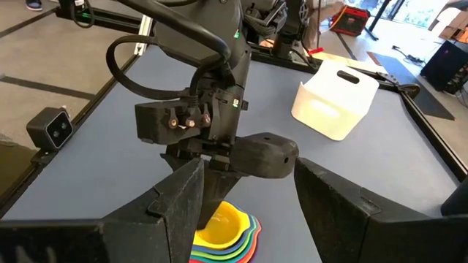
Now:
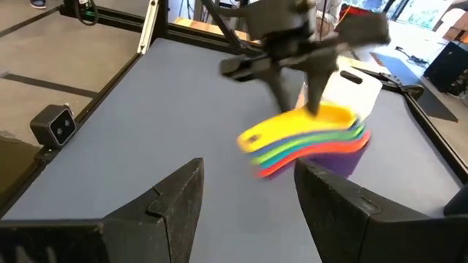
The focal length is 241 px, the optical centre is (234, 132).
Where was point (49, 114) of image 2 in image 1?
[45, 117]
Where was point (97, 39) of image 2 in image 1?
[94, 40]
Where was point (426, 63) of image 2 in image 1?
[423, 62]
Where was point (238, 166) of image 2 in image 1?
hidden
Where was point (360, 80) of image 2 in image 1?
[357, 80]
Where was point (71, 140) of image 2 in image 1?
[68, 143]
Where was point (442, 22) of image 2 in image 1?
[437, 21]
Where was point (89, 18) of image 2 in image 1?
[85, 20]
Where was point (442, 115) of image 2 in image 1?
[438, 113]
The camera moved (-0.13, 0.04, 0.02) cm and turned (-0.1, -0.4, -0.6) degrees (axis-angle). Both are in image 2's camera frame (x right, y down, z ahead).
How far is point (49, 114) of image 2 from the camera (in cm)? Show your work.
Same point in image 1: (45, 117)
Lens distortion: small
Without the rotation = (45, 117) rotated by (0.1, 0.4, 0.6) degrees = (48, 115)
Disparity in x = 48 − 49 = -1 px, too small to triangulate
Estimated depth ≈ 32.8 cm
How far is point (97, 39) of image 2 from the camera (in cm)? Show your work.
Same point in image 1: (94, 40)
Lens distortion: small
Without the rotation = (94, 40) rotated by (0.1, 0.4, 0.6) degrees = (97, 38)
Disparity in y = 38 − 39 = -1 px, too small to triangulate
Estimated depth ≈ 220.8 cm
